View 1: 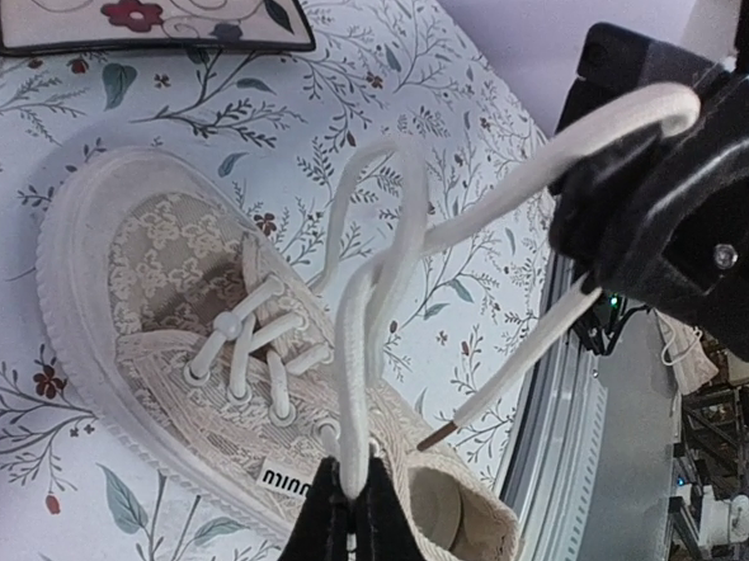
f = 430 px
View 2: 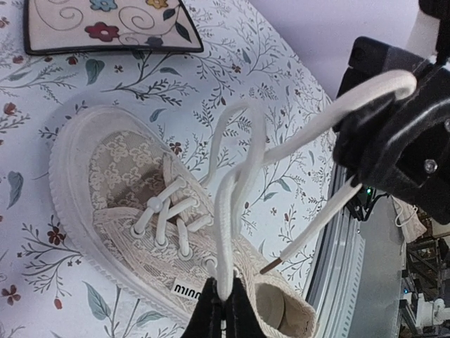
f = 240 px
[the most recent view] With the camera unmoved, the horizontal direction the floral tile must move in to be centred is right.
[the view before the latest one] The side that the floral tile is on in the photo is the left.
